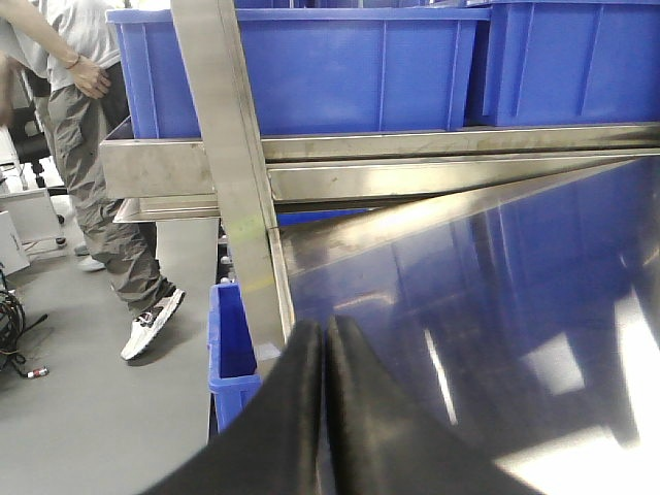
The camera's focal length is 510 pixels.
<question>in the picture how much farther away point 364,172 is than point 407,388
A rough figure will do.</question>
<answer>32 centimetres</answer>
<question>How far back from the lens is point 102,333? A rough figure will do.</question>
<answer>216 centimetres</answer>
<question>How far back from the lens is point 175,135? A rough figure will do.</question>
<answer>67 centimetres</answer>
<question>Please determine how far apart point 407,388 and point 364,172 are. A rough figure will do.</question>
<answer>36 centimetres</answer>
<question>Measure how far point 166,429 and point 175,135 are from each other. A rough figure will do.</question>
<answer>122 centimetres</answer>
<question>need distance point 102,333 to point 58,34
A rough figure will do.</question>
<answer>121 centimetres</answer>
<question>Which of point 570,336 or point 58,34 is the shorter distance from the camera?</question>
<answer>point 570,336</answer>
